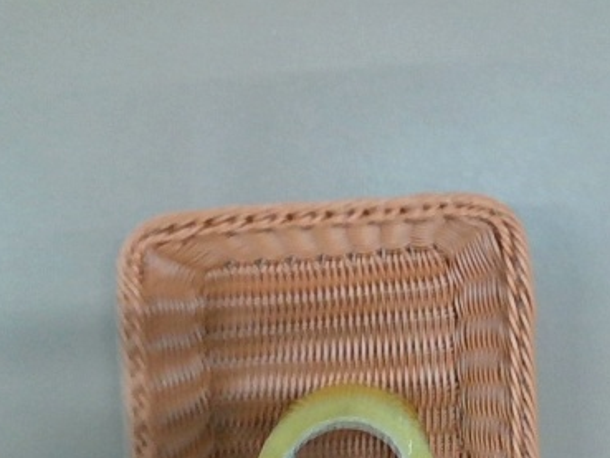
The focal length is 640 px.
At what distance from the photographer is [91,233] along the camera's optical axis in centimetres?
45.4

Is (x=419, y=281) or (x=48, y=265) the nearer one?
(x=419, y=281)

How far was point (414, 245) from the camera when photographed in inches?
16.59

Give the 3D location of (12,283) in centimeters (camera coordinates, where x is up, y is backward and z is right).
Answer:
(-3.8, -45.8, -19.6)

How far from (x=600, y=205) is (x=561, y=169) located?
0.037 m

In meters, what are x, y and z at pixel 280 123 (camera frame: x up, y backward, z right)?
(0.072, -0.444, -0.016)

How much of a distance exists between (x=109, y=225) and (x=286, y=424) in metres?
0.179

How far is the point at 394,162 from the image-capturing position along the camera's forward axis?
1.429 ft

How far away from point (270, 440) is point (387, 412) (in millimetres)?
78

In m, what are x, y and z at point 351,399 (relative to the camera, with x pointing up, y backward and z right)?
(-0.111, -0.412, 0.030)

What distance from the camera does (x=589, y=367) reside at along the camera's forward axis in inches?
16.48

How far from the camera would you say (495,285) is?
1.262 ft

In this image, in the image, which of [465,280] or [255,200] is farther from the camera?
[255,200]

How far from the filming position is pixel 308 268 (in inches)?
17.14

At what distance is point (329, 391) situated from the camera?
42.6 cm

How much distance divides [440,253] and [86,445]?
27.4 centimetres

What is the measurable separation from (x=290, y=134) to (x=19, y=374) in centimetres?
24.6

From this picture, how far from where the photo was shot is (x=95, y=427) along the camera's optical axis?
1.476ft

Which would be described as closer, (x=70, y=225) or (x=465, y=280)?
(x=465, y=280)

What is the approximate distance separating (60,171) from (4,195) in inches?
1.63

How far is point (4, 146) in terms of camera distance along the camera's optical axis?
46.1 cm
